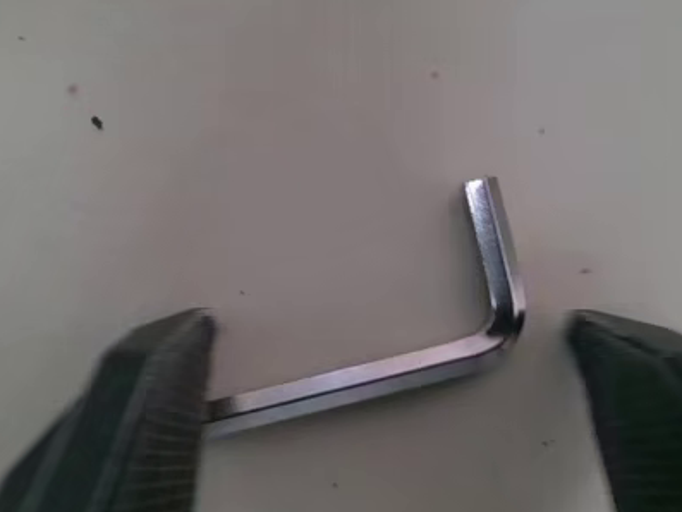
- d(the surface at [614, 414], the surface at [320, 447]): 4.0 centimeters
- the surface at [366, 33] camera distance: 10.8 centimeters
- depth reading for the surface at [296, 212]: 10.3 centimeters
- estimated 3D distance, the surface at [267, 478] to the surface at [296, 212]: 3.9 centimeters
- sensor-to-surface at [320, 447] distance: 9.9 centimeters
